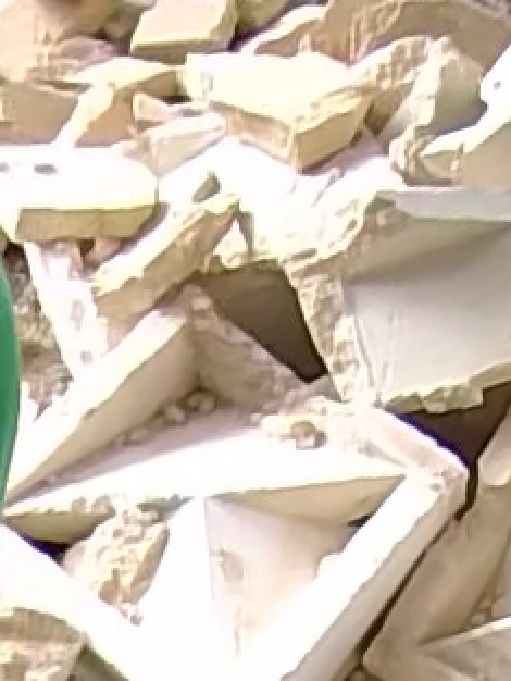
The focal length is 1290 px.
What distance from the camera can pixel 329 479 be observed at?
674 millimetres

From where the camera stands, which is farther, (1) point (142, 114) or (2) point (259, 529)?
(1) point (142, 114)

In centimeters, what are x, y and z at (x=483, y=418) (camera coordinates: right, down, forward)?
(12.5, 4.3, 70.1)

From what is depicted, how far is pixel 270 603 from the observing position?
643 mm

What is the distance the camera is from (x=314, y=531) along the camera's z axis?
26.49 inches

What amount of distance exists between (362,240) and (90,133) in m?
0.340

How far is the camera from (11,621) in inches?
24.03

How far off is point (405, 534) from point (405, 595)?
0.156 feet

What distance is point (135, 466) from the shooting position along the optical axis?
0.708m

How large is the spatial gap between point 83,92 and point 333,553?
1.536 ft

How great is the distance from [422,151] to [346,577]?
264mm

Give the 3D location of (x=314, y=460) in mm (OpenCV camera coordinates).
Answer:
(31, 64, 687)

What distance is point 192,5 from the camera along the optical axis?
1.116m

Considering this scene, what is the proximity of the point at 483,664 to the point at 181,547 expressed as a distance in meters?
0.167

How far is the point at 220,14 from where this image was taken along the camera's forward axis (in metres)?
1.088

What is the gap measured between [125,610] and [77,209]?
0.941ft

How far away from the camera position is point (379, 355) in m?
0.696

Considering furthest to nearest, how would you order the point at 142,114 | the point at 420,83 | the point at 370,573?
the point at 142,114 > the point at 420,83 > the point at 370,573

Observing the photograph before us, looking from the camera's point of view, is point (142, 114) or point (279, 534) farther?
point (142, 114)

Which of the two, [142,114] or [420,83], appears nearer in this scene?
[420,83]

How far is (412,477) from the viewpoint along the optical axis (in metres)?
0.658

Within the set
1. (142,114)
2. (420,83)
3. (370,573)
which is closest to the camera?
(370,573)

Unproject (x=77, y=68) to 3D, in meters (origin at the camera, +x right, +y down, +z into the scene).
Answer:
(-0.142, -0.217, 1.093)
